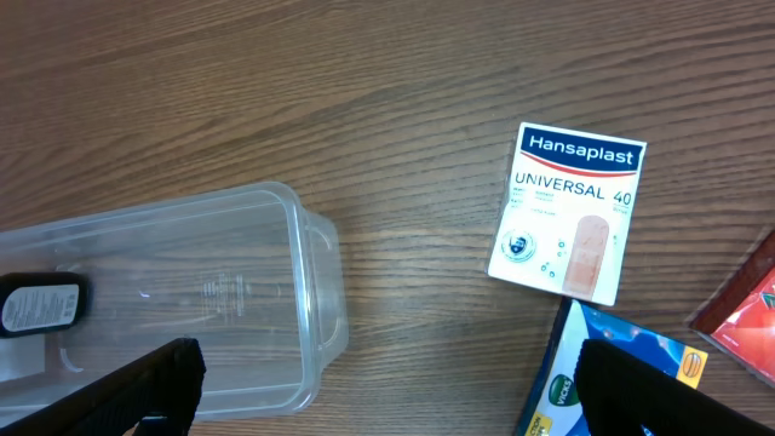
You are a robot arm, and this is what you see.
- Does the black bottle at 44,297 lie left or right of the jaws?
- Left
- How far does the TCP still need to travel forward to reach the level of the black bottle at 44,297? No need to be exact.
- 8 inches
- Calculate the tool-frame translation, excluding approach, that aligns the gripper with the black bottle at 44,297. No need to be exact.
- Left 11 inches, down 5 inches
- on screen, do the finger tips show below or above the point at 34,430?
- Above
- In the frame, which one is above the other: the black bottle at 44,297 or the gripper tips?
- The black bottle at 44,297
